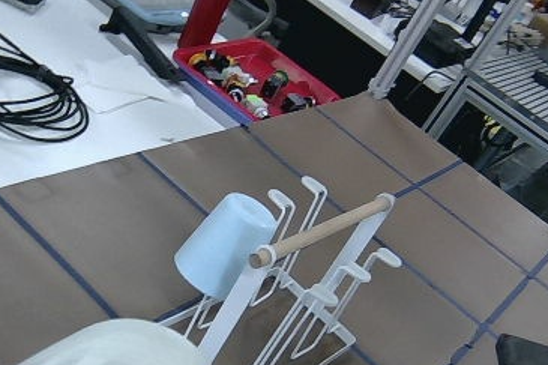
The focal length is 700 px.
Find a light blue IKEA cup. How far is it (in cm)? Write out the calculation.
Location: (240, 224)
Edge pixels: (193, 284), (258, 201)
Span in pixels = √((258 - 193)² + (284 - 201)²) = 105 px
Actual span ≈ 10.0 cm
Depth = focal length · actual span / span in pixels = 700 · 10.0 / 105 = 66.7 cm
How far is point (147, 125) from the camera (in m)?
1.164
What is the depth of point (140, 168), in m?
0.922
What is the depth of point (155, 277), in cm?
77.8
